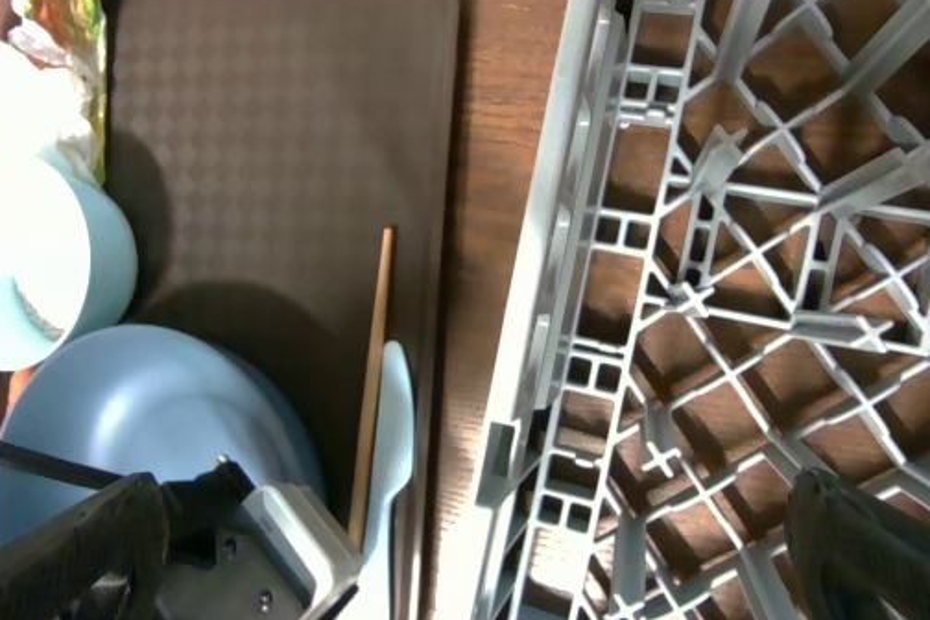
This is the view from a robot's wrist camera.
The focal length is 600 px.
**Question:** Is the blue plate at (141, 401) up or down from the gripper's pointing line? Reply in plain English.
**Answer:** To aim directly at the blue plate at (141, 401), the end effector must shift, in its own frame, down.

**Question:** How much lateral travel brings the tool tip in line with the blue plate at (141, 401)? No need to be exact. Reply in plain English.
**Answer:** The left/right gap between the gripper fingers and the blue plate measures 20 cm left.

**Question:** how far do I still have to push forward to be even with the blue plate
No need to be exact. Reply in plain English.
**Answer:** Along the gripper's pointing direction, the blue plate lies ahead of the fingertips by 22 cm.

